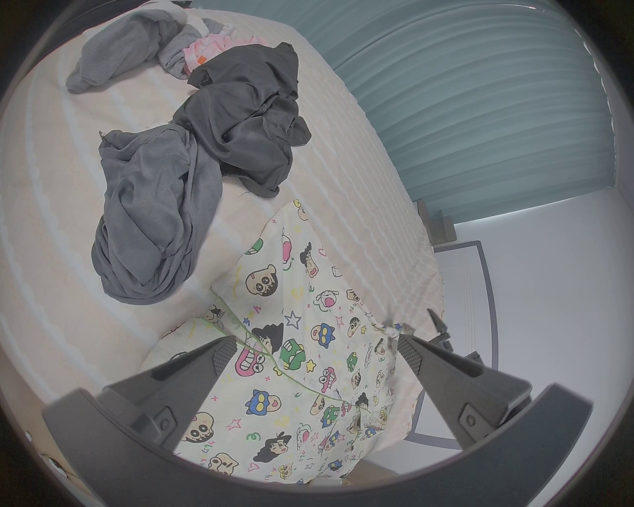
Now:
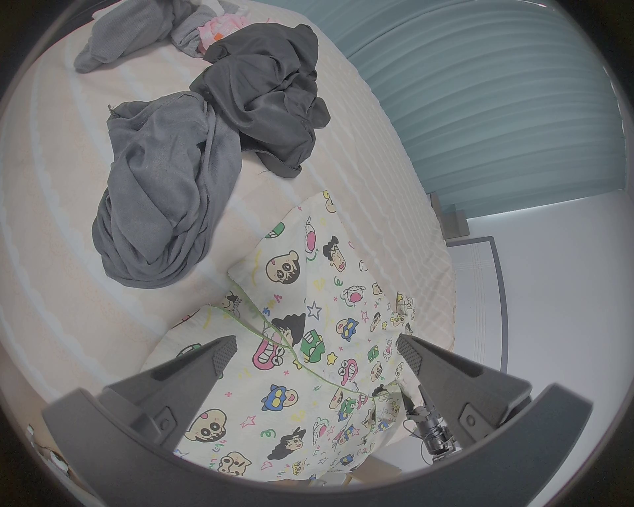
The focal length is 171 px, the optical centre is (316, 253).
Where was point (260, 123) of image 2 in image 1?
[236, 153]
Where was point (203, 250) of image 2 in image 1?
[189, 269]
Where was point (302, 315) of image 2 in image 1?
[280, 324]
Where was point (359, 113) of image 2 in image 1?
[343, 126]
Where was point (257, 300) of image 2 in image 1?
[238, 311]
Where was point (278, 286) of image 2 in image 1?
[257, 298]
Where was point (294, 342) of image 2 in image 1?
[274, 350]
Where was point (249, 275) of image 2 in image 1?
[230, 289]
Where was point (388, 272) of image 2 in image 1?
[370, 281]
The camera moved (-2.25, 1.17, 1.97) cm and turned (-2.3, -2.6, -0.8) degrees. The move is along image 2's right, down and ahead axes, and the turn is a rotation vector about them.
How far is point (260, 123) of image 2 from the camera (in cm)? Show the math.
Match in image 1: (236, 153)
Lens distortion: too large to triangulate
Estimated depth ≈ 14.1 cm
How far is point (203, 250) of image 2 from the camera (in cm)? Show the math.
Match in image 1: (189, 269)
Lens distortion: too large to triangulate
Estimated depth ≈ 14.8 cm
